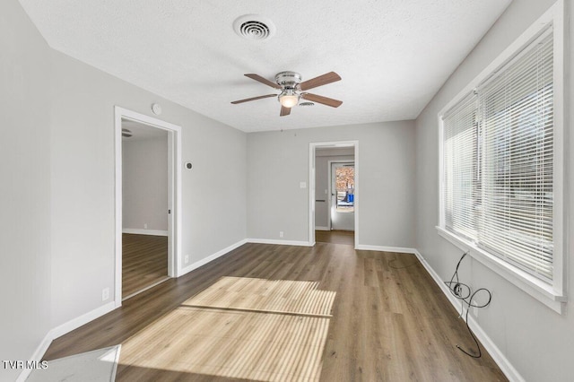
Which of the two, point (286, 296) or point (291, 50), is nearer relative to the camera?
point (291, 50)

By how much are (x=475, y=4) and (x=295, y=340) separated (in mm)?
2860

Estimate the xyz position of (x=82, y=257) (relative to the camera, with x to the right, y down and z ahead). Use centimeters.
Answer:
(-196, 64, 237)

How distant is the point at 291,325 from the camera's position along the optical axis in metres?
2.37

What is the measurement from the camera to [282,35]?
6.51 ft

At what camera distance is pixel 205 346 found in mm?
2047

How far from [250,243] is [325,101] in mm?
3835

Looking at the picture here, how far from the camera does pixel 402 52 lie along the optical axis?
224 centimetres

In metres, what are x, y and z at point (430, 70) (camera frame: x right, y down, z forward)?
(1.52, -1.28, 2.61)

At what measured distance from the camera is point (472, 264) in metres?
2.27

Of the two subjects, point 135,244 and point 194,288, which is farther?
point 135,244

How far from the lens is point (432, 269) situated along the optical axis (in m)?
3.58

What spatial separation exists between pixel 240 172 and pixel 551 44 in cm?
483

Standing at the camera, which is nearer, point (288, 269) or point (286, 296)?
point (286, 296)

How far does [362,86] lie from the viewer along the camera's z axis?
303 centimetres

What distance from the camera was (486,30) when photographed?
76.5 inches

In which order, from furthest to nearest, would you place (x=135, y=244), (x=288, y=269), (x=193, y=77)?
(x=135, y=244) → (x=288, y=269) → (x=193, y=77)

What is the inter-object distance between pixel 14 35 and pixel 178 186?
7.33ft

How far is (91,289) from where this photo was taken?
2.46 meters

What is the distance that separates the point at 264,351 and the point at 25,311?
1.71 meters

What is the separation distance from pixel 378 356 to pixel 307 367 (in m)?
0.57

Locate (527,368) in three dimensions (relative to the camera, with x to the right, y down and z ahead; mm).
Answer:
(1472, 1088, 1507)

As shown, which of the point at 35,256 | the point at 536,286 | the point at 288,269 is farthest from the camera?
the point at 288,269
